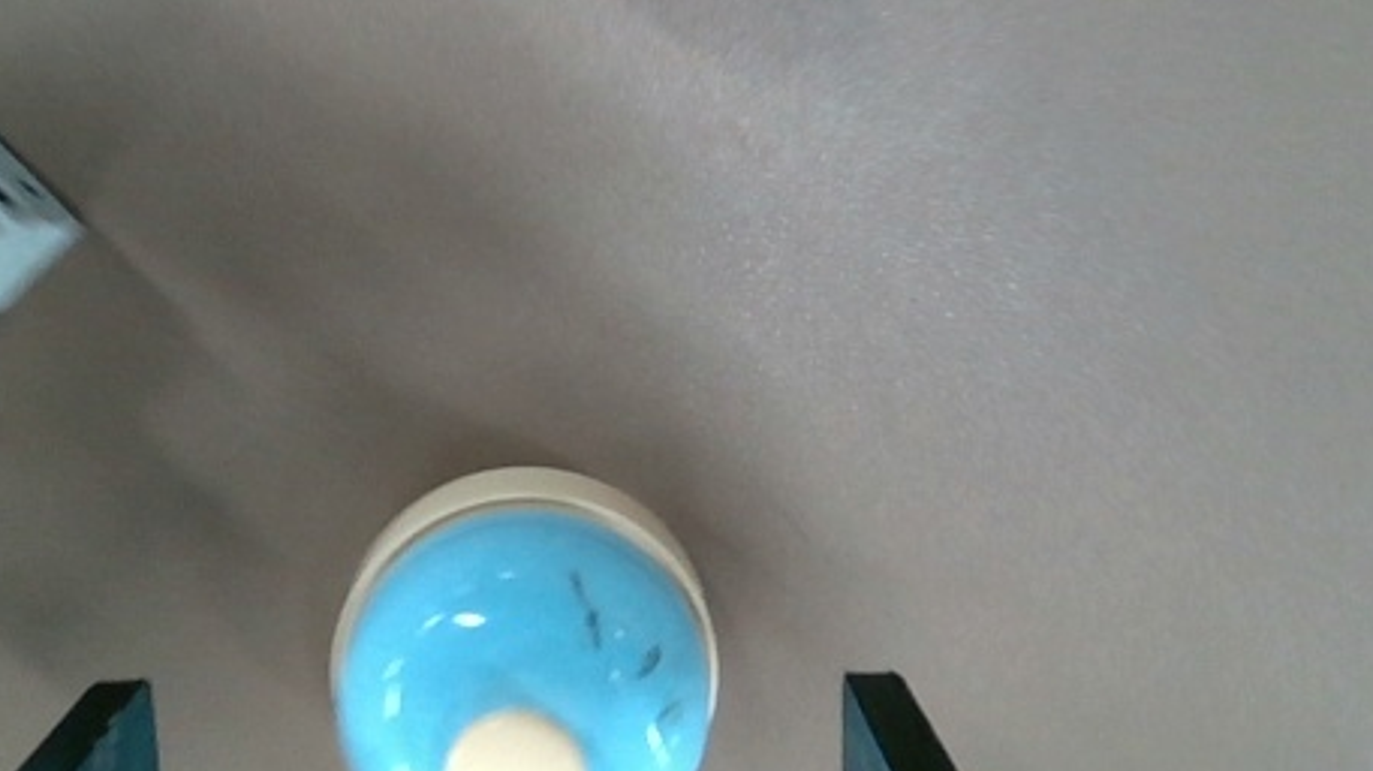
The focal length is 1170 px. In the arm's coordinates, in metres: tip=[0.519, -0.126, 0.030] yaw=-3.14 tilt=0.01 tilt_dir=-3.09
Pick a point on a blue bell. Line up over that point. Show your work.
Blue bell: at (525, 676)
Where the gripper would land: (499, 696)
Error right in the image ≈ 0.004 m
Error up in the image ≈ 0.003 m
Image right, in the arm's axes = (cos(yaw), sin(yaw)) = (cos(-3.14), sin(-3.14)) = (-1.000, -0.002)
Image up, in the arm's axes = (-sin(yaw), cos(yaw)) = (0.002, -1.000)
Move = error right * image right + error up * image up = 0.004 * (-1.000, -0.002) + 0.003 * (0.002, -1.000) = (-0.004, -0.003) m
New position = tip + move = (0.519, -0.126) + (-0.004, -0.003) = (0.515, -0.129) m
Distance to move = sqrt((-0.004)^2 + (-0.003)^2) = 0.005 m
Lined up before the move (within 0.02 m)? 0.005 < 0.02, so yes
